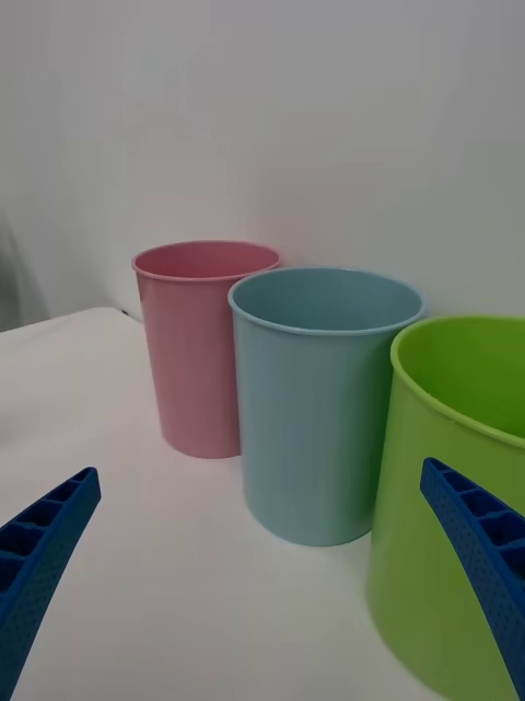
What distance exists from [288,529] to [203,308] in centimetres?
22.3

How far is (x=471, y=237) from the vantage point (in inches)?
13.87

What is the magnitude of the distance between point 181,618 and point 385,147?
43.5cm

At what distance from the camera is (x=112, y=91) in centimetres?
68.5

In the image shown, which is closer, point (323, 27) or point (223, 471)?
point (323, 27)

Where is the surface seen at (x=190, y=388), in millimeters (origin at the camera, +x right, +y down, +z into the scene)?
(-72, 37, 465)

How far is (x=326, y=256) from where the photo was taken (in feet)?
1.547

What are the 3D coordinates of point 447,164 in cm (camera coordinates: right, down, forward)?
(15.5, -15.4, 34.7)

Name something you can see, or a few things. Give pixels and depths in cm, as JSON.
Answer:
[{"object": "light blue bin", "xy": [316, 405], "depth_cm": 32.6}, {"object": "pink bin", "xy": [194, 344], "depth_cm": 43.6}, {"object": "green bin", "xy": [421, 581], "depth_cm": 26.9}]

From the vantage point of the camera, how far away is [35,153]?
102.9cm

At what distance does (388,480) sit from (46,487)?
374 mm

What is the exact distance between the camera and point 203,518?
1.409 ft

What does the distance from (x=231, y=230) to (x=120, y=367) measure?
0.300 m

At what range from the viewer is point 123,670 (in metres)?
0.306

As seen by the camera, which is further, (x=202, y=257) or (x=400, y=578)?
(x=202, y=257)

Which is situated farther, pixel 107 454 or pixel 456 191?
pixel 107 454

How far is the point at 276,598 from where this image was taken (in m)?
0.355

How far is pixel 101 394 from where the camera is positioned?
2.085 feet
